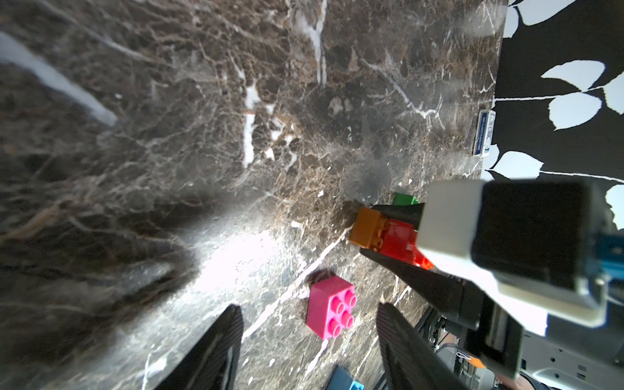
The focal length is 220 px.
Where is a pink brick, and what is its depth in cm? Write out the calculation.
Pixel: (332, 293)
Edge pixels: (308, 304), (351, 310)
Size in the image = √((351 - 308)² + (310 - 304)²) = 43 px
True size ≈ 3.4 cm
Distance = focal length · true size / size in the image = 220 · 3.4 / 43 = 17.4 cm
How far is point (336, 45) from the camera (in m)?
0.148
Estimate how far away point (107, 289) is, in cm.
8.4
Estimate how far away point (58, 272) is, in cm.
7.5
